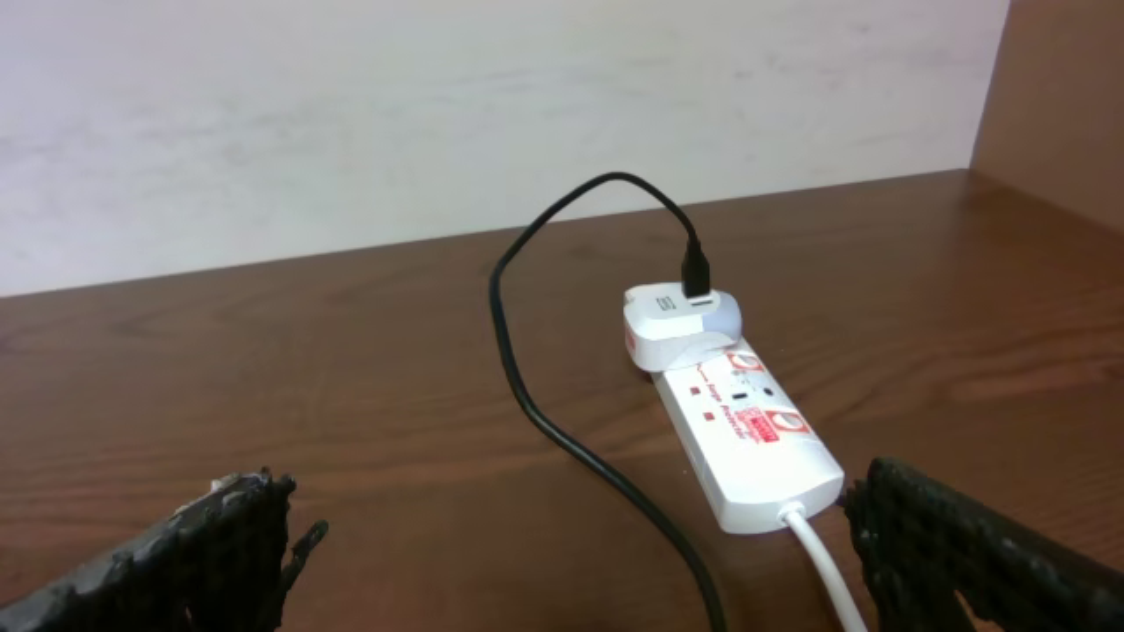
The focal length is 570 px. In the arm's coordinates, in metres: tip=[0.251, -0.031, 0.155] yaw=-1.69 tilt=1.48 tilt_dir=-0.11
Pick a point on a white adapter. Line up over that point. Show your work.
White adapter: pixel (677, 325)
Where the gripper would land: below the picture
Offset right in the picture ≈ 0.060 m
Offset up in the picture ≈ 0.227 m
Picture right, in the arm's axes = (cos(yaw), sin(yaw)) = (cos(-1.69), sin(-1.69)) = (-0.119, -0.993)
Picture up, in the arm's axes = (-sin(yaw), cos(yaw)) = (0.993, -0.119)
Move = offset right × picture right + offset up × picture up = 0.060 × (-0.119, -0.993) + 0.227 × (0.993, -0.119) = (0.218, -0.087) m
Goal = tip + move = (0.251, -0.031) + (0.218, -0.087) = (0.469, -0.118) m
Length of the move = √(0.218² + (-0.087)²) = 0.235 m
Lined up before moving (within 0.02 m)? 0.235 ≥ 0.02, so no
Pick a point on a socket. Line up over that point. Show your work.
Socket: pixel (747, 422)
Where the gripper would land: below the picture
Offset right in the picture ≈ 0.087 m
Offset up in the picture ≈ 0.168 m
Picture right, in the arm's axes = (cos(yaw), sin(yaw)) = (cos(-1.69), sin(-1.69)) = (-0.119, -0.993)
Picture up, in the arm's axes = (-sin(yaw), cos(yaw)) = (0.993, -0.119)
Move = offset right × picture right + offset up × picture up = 0.087 × (-0.119, -0.993) + 0.168 × (0.993, -0.119) = (0.156, -0.106) m
Goal = tip + move = (0.251, -0.031) + (0.156, -0.106) = (0.407, -0.137) m
Length of the move = √(0.156² + (-0.106)²) = 0.189 m
Lined up before moving (within 0.02 m)? 0.189 ≥ 0.02, so no
